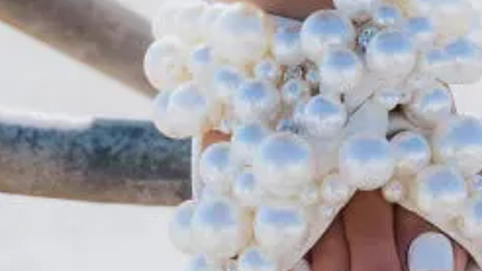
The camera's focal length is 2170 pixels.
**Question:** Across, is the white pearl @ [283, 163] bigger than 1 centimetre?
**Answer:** Yes.

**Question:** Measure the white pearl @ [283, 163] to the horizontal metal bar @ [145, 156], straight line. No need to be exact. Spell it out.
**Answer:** Thirteen centimetres.

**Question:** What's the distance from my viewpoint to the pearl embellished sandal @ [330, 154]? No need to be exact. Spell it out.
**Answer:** Seventy-six centimetres.

